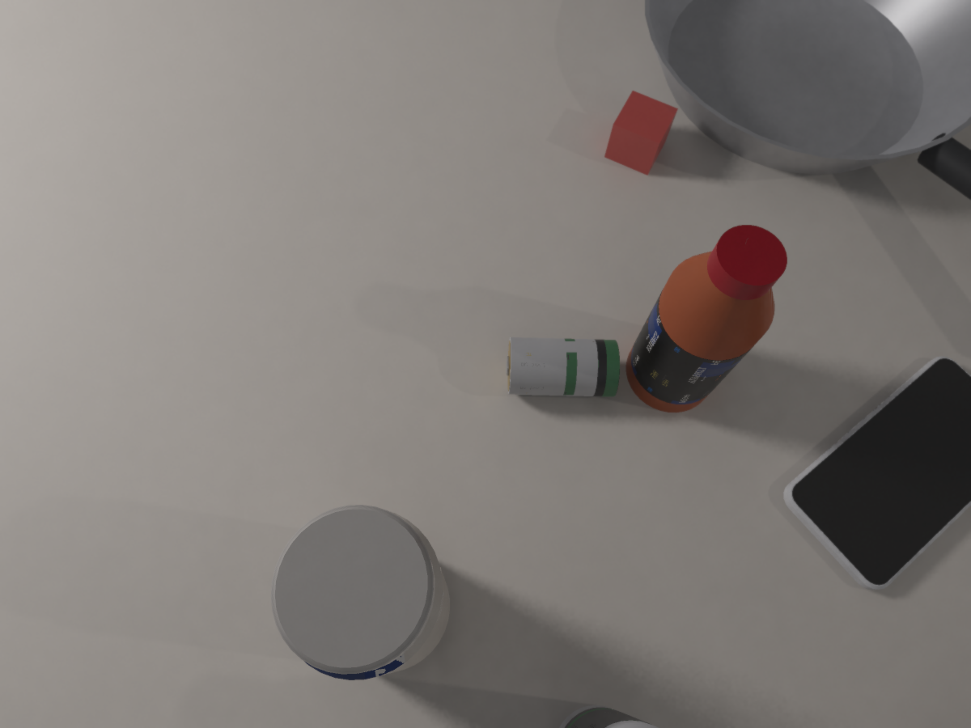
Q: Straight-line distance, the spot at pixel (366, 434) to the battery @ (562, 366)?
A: It's about 11.9 centimetres.
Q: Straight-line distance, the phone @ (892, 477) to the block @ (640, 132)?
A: It's about 25.5 centimetres.
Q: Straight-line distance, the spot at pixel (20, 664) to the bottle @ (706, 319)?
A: It's about 37.8 centimetres.
